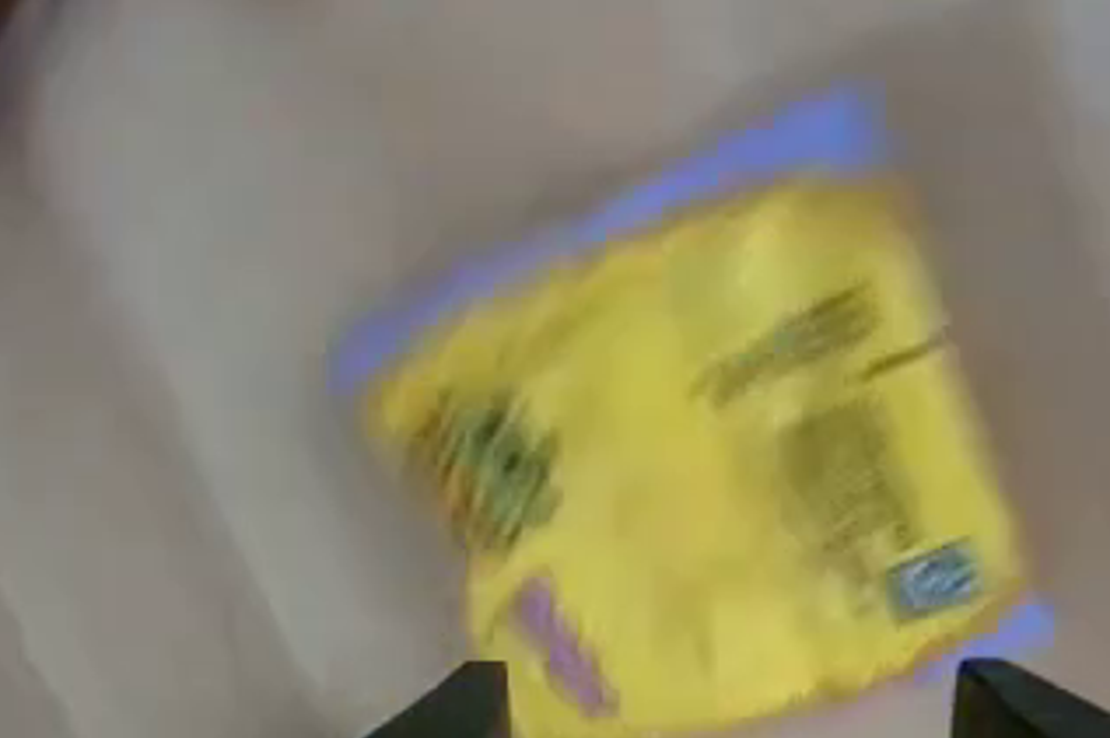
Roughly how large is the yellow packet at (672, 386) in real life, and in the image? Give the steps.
True size ~ 7.7 cm
Edge pixels: (587, 216), (829, 700)
Size in pixels = sqrt((829 - 587)**2 + (700 - 216)**2) = 541 px
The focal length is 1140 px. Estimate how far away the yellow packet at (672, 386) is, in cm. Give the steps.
Depth = focal length * true size / size in pixels = 1140 * 7.7 / 541 = 16.2 cm
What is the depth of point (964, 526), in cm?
15.7
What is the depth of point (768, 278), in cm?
15.2
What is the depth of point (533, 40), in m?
0.153
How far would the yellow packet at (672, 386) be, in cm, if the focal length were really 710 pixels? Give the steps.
Depth = focal length * true size / size in pixels = 710 * 7.7 / 541 = 10.1 cm
